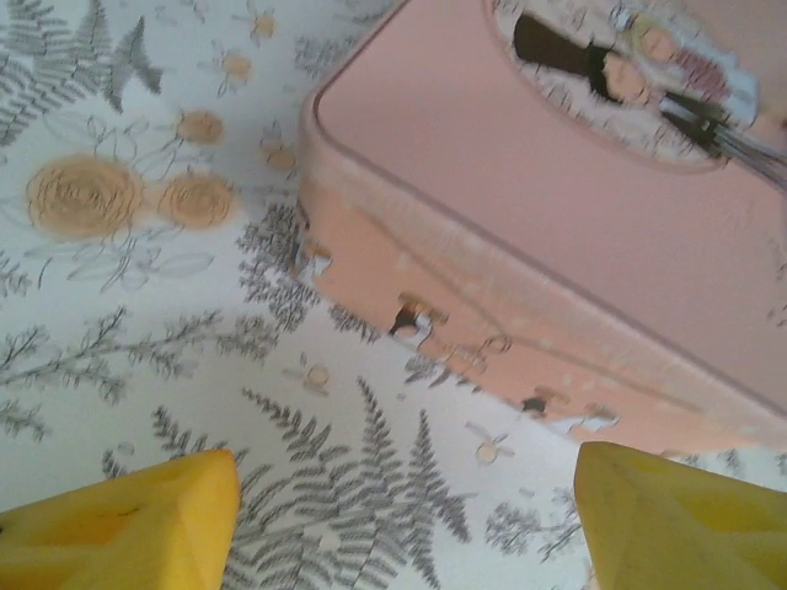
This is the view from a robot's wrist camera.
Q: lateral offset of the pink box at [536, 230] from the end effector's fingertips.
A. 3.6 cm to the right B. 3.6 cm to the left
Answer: A.
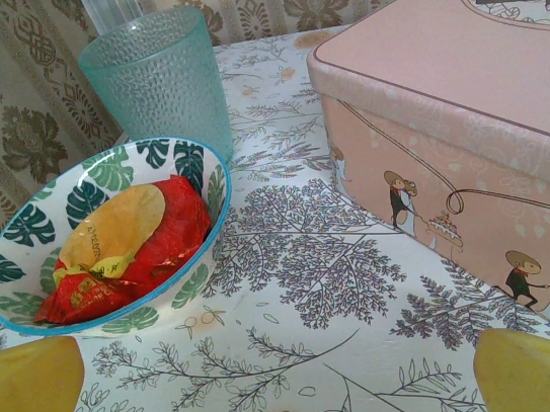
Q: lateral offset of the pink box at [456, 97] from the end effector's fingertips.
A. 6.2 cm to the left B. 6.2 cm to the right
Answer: B.
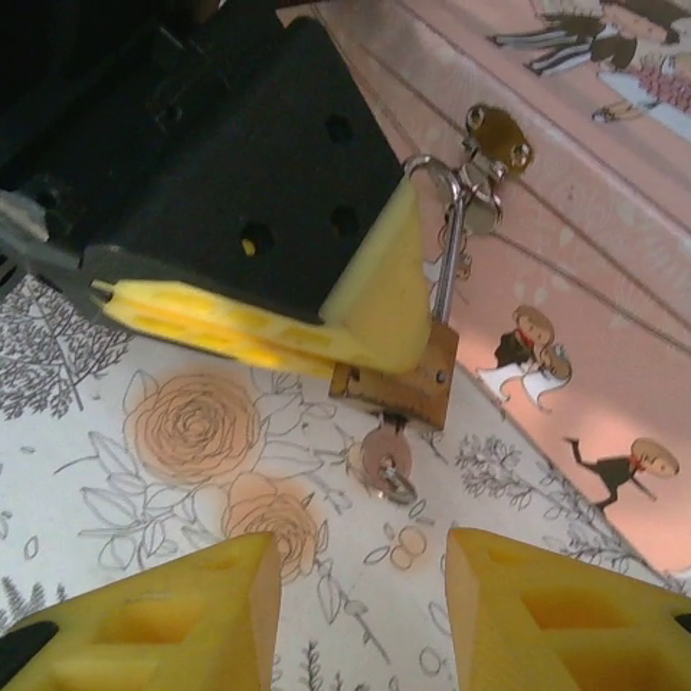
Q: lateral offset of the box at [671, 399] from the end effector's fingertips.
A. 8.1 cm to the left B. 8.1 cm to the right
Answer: B.
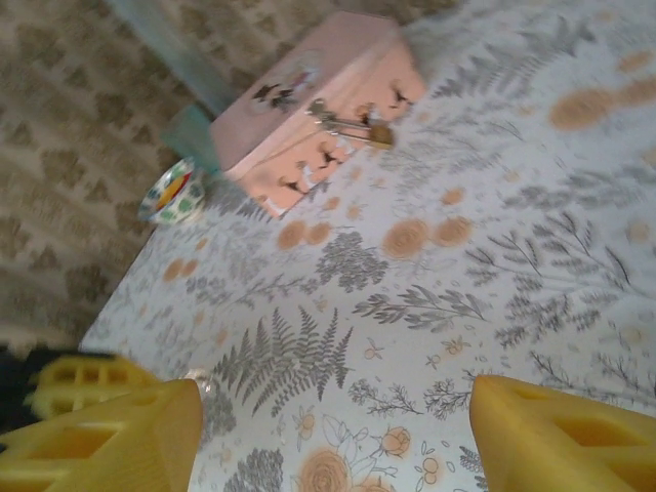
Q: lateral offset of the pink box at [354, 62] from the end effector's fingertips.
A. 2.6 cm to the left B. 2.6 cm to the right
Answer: B.
